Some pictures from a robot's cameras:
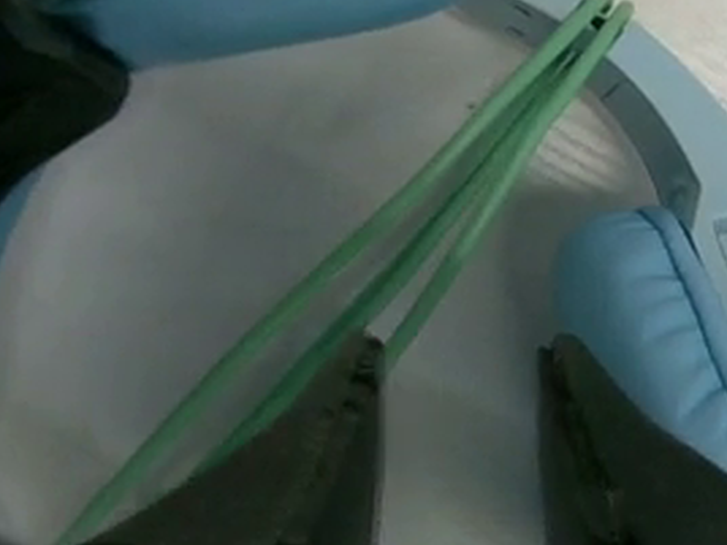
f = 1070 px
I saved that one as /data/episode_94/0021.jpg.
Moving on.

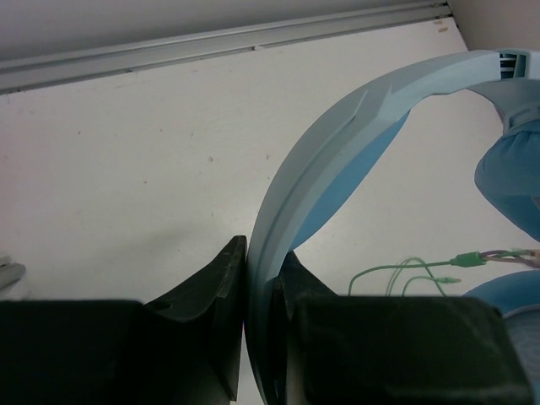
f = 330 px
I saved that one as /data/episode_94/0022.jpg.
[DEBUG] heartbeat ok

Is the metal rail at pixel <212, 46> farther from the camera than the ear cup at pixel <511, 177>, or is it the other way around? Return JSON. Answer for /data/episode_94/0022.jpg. {"result": "metal rail"}
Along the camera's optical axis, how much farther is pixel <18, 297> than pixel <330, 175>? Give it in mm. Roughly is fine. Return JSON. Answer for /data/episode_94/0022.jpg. {"result_mm": 240}
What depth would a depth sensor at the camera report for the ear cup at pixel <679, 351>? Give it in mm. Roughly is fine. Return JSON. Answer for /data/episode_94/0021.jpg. {"result_mm": 166}
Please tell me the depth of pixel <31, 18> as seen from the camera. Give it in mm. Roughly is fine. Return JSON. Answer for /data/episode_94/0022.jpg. {"result_mm": 416}
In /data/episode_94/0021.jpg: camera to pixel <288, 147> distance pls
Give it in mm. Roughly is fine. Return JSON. {"result_mm": 245}
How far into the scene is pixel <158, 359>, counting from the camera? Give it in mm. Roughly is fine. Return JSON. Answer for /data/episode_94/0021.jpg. {"result_mm": 254}
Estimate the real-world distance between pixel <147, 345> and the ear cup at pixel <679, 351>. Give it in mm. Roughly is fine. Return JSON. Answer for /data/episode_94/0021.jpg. {"result_mm": 132}
